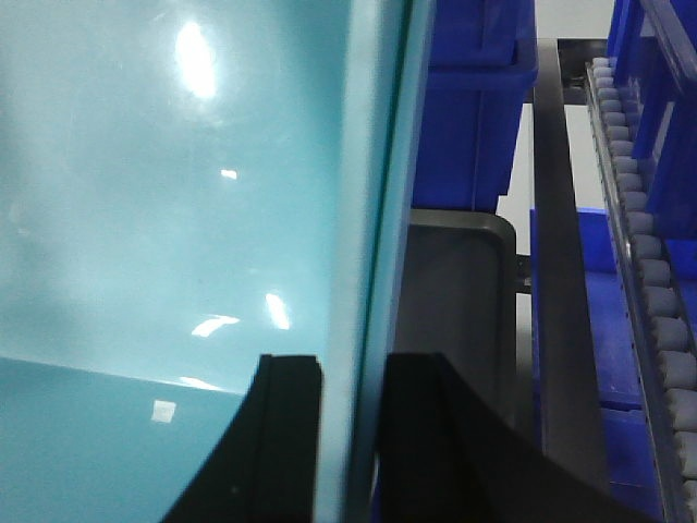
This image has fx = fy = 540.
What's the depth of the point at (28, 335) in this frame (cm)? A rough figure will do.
24 cm

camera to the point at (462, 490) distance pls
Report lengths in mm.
74 mm

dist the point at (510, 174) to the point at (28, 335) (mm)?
433 mm

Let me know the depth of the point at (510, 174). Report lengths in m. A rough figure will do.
0.53 m

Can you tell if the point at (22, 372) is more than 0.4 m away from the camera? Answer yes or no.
no

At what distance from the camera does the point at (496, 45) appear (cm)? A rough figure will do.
44 cm

